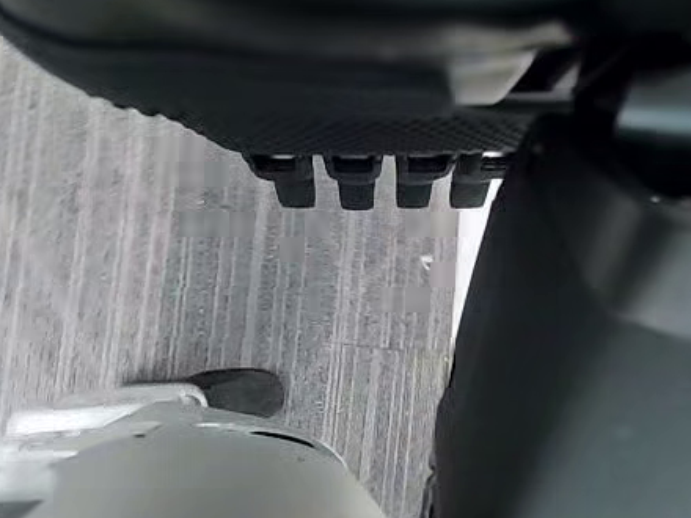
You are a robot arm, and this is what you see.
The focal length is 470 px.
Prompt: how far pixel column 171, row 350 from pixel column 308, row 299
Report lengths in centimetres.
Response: They're about 17.5 cm apart.

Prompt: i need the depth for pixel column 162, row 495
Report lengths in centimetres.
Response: About 7.7 cm.

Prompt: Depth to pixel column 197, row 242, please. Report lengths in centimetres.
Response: It's roughly 59.3 cm from the lens.

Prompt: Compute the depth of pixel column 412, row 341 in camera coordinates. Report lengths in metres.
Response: That's 0.616 m.

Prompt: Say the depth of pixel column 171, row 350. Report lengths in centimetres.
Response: 57.6 cm from the camera.

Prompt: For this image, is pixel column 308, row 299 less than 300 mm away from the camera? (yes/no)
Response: No

